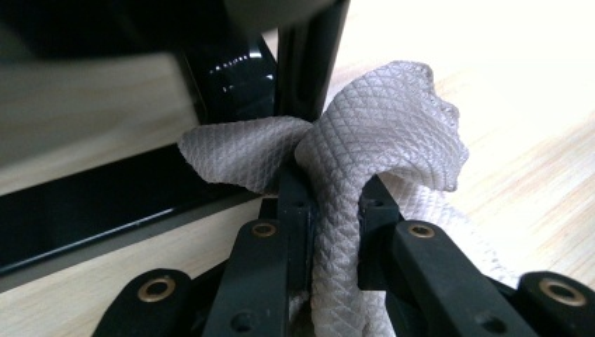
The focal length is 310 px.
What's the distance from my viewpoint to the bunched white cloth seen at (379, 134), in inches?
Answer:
Roughly 3.3 in from the viewpoint.
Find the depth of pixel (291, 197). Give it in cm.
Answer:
It's roughly 8.2 cm from the lens.
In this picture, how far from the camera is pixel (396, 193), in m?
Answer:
About 0.102 m.
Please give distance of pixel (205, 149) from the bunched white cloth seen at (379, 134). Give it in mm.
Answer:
Best guess: 53 mm.
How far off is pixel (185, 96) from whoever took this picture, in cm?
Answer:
Depth: 14.4 cm.
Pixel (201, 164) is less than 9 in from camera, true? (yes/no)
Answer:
Yes
